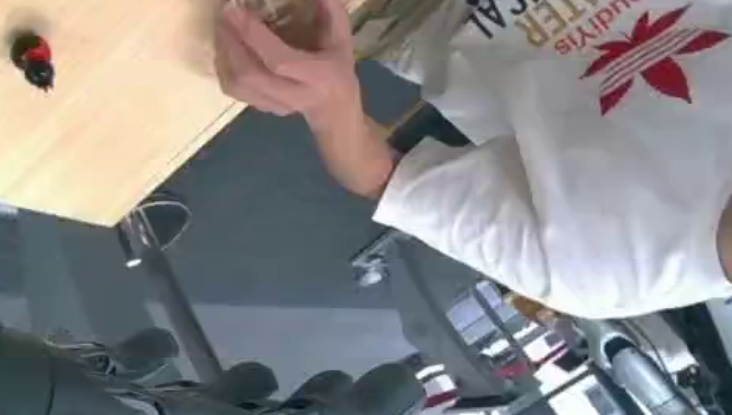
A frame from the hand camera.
What's the depth to point (113, 6)?
Answer:
~15.6 in
how far away is point (559, 242) from the camera in this shot
Answer:
~28.2 in
Distance from point (664, 59) to point (113, 6)?
Answer:
~22.5 in
I'm trying to tell which is farther from the camera, point (664, 59) or point (186, 5).
Answer:
point (664, 59)
How far from the camera would you say point (684, 259) is?
Answer:
~27.7 in
